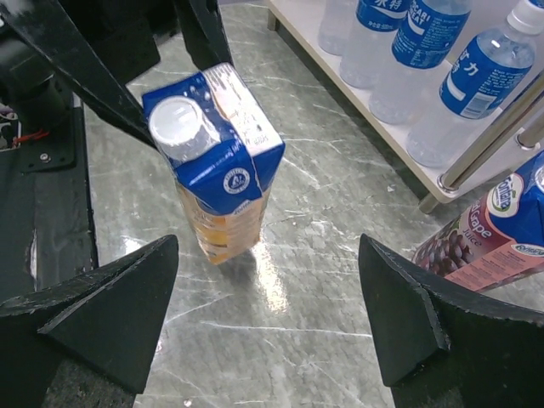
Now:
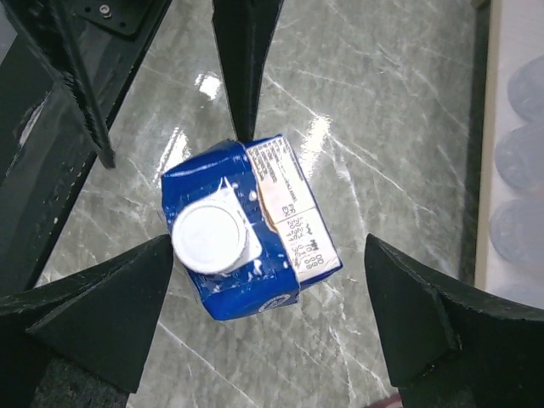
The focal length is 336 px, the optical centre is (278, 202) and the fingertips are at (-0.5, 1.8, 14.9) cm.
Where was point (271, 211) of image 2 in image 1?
[223, 107]
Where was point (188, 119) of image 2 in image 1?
[146, 186]
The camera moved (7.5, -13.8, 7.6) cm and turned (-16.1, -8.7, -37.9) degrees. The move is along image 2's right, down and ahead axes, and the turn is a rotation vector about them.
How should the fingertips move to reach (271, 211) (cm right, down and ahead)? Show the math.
In image 1: (223, 107)
Lens distortion: small
With the camera's turn undone = (223, 107) rotated by (16.1, 8.7, 37.9) degrees = (380, 1)
Shift in y = 1 - 211 = -210 px
Pixels from centre = 1 - 202 = -201 px
Depth = (focal length · move down - pixels from centre · move ahead) / shift = (336 · (-13.8) - (-201) · 7.6) / (-210) = (-4636.8 - (-1527.6)) / (-210) = -3109.2 / (-210) = 14.8 cm
Right of the camera = (x - centre x) · depth / focal length = (271 - 278) · 14.8 / 336 = -0.3 cm
Down from the camera = (y - centre y) · depth / focal length = (211 - 202) · 14.8 / 336 = 0.4 cm
From the fingertips = (right, down, depth) - fingertips = (-0.3, 0.4, 14.8) - (-0.5, 1.8, 14.9) = (0.2, -1.4, -0.1) cm
Is that point where the fingertips would close? maybe
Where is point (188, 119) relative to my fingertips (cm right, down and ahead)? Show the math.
In image 1: (146, 186)
Lens distortion: small
With the camera's turn undone = (146, 186) rotated by (16.1, 8.7, 37.9) degrees = (260, 30)
Shift in y = 30 - 119 = -89 px
Pixels from centre = 30 - 202 = -172 px
Depth = (focal length · move down - pixels from centre · move ahead) / shift = (336 · (-13.8) - (-172) · 7.6) / (-89) = (-4636.8 - (-1307.2)) / (-89) = -3329.6 / (-89) = 37.4 cm
Right of the camera = (x - centre x) · depth / focal length = (188 - 278) · 37.4 / 336 = -10.0 cm
Down from the camera = (y - centre y) · depth / focal length = (119 - 202) · 37.4 / 336 = -9.2 cm
From the fingertips = (right, down, depth) - fingertips = (-10.0, -9.2, 37.4) - (-0.5, 1.8, 14.9) = (-9.5, -11.0, 22.5) cm
Is that point where the fingertips would close? no
